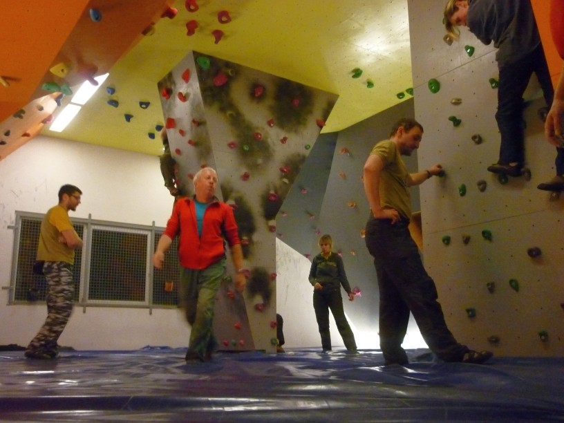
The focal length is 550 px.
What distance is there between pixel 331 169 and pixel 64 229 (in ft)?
16.3

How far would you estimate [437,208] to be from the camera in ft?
13.3

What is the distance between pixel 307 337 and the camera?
1002cm

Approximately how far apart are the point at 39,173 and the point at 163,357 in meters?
5.31

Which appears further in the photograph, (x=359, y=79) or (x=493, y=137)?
(x=359, y=79)

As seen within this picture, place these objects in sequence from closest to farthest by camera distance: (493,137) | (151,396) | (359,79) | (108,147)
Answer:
1. (151,396)
2. (493,137)
3. (359,79)
4. (108,147)

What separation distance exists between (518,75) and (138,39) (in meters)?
3.53

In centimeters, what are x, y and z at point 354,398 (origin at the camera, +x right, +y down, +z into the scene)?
(24, 61, 179)

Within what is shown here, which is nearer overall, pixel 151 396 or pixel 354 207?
pixel 151 396

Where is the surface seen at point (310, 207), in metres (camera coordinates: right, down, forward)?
(0.49, -0.06, 9.32)

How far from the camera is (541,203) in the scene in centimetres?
334

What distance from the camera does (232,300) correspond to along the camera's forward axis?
6.30 m

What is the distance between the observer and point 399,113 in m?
8.02

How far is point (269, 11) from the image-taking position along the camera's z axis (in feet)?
18.9

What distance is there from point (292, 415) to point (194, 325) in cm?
236

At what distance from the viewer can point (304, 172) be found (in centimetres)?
920

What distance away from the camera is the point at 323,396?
1859mm

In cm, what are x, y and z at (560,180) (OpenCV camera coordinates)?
(158, -17, 311)

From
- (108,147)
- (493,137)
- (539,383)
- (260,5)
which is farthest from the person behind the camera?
(108,147)

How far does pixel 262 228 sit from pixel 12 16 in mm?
3478

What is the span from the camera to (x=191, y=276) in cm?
390

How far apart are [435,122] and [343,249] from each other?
15.7ft

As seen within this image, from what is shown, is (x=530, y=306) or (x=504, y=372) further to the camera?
(x=530, y=306)
